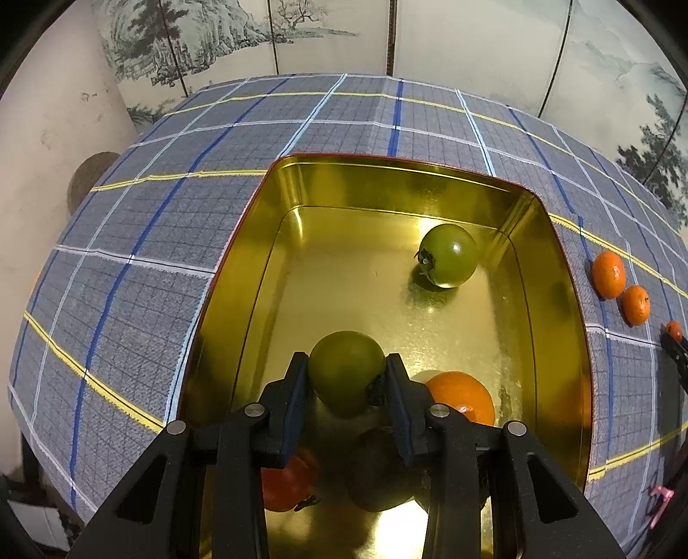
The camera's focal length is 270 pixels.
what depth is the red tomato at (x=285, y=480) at around 0.086 metres
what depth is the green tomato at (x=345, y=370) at around 0.102 metres
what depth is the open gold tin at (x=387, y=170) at around 0.151 metres
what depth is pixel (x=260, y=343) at around 0.141 metres
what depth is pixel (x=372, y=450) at around 0.092 metres
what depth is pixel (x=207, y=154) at around 0.242 metres
